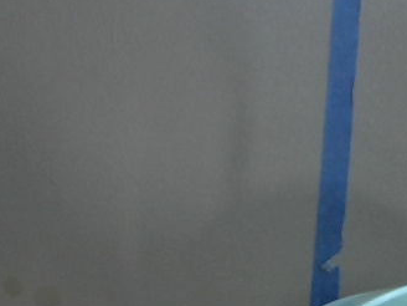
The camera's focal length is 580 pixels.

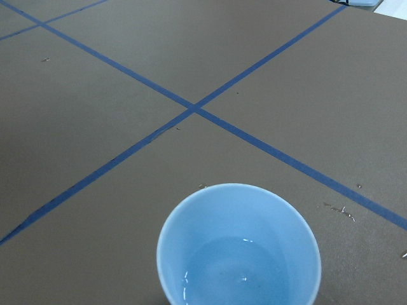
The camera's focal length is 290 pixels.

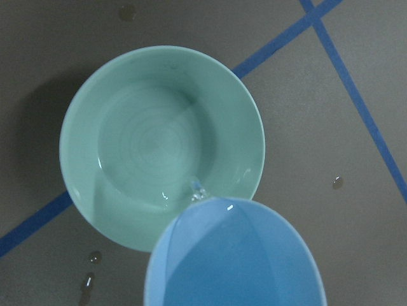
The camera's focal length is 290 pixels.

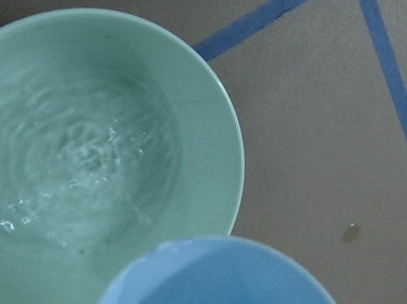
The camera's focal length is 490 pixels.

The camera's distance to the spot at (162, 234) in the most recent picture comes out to 216 mm.
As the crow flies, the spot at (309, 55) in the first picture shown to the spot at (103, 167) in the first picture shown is 78 mm.
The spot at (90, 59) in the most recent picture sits 195 mm from the camera.
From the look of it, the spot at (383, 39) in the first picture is 201 mm from the camera.
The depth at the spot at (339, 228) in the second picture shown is 234 mm.
